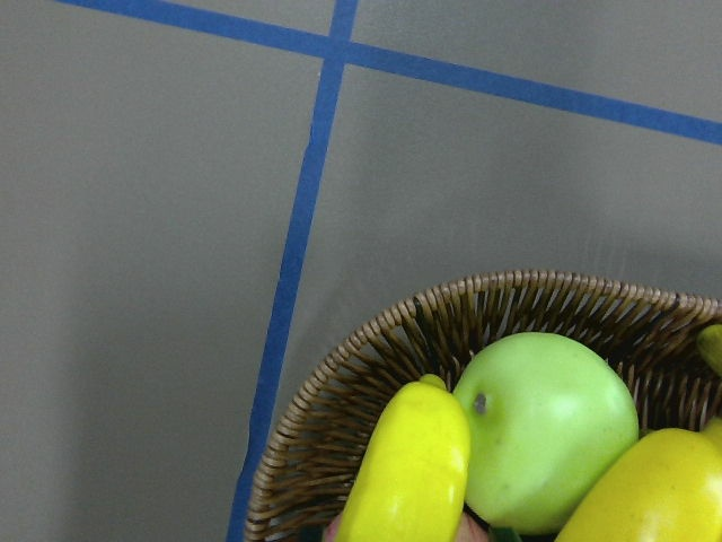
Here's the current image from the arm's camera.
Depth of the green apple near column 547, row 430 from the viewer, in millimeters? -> 178 millimeters
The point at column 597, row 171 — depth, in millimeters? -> 244 millimeters
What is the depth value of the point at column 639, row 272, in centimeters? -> 24.7 centimeters
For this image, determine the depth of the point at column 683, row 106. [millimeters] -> 243 millimeters
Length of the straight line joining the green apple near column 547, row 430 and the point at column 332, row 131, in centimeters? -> 15.6 centimeters
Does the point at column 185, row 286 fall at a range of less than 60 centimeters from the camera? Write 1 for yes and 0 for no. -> 1
